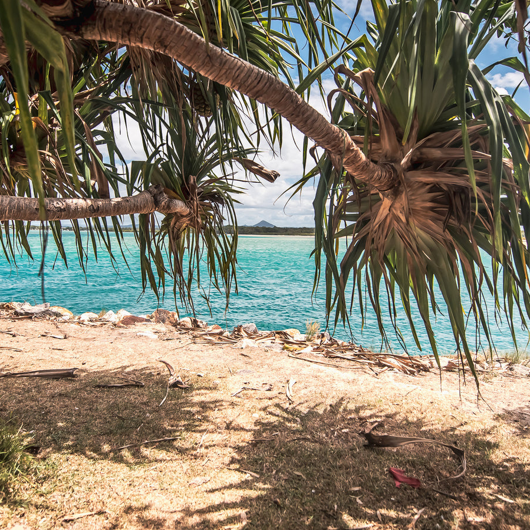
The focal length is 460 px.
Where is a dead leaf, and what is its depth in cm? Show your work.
Location: (410, 441)
Edges: (359, 431), (467, 461)
Apparent span = √((467 − 359)² + (461 − 431)²) = 112 px
True span ≈ 79.2 cm
Distance = focal length × true span / apparent span = 460 × 79.2 / 112 = 325.3 cm
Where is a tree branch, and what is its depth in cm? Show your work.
Location: (234, 78)
Edges: (96, 3), (397, 180)
Apparent span = √((397 − 96)² + (180 − 3)²) = 349 px
True span ≈ 176.3 cm
Distance = focal length × true span / apparent span = 460 × 176.3 / 349 = 232.4 cm
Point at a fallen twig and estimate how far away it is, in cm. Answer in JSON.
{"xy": [29, 375], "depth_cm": 441.7}
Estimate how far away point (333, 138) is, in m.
2.484
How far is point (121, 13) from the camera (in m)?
2.019
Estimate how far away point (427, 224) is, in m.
3.157
